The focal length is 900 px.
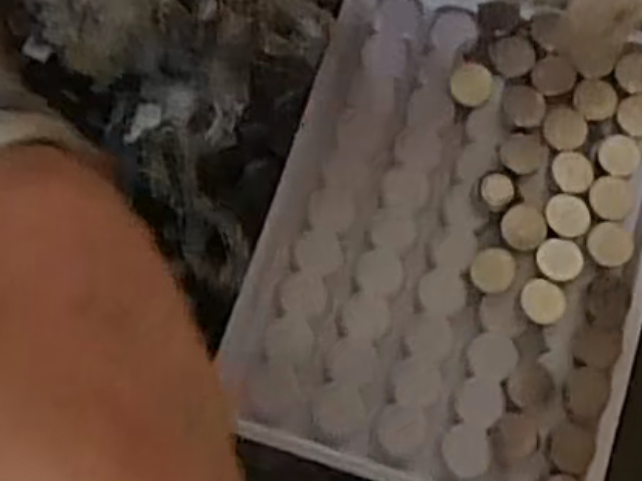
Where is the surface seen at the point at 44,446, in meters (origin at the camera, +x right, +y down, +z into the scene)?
(-0.038, 0.029, 0.124)

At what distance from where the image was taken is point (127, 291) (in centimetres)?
13.4

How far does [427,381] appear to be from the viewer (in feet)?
0.696

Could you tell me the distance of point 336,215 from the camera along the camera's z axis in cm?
22.5

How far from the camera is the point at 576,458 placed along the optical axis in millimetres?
205

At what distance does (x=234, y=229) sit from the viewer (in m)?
0.220

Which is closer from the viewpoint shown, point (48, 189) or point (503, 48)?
point (48, 189)

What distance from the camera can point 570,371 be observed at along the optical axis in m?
0.211

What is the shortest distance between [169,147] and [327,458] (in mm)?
94

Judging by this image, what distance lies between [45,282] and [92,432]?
0.022 metres

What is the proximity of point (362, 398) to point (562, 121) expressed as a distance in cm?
8.6

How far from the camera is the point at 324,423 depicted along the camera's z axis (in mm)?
211

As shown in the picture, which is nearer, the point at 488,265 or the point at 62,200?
the point at 62,200

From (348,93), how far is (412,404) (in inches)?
3.24

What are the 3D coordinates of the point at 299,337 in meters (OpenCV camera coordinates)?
(-0.005, 0.023, 0.215)

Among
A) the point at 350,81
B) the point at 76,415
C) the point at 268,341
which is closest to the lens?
the point at 76,415

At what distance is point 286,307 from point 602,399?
0.078 m

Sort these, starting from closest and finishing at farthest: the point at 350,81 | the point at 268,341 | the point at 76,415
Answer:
the point at 76,415 < the point at 268,341 < the point at 350,81

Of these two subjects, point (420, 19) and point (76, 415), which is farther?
point (420, 19)

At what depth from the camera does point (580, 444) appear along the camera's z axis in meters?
0.205

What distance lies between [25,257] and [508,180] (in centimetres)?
13.0

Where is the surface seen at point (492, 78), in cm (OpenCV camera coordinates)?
(4.4, -4.2, 23.3)

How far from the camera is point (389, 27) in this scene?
24.1cm
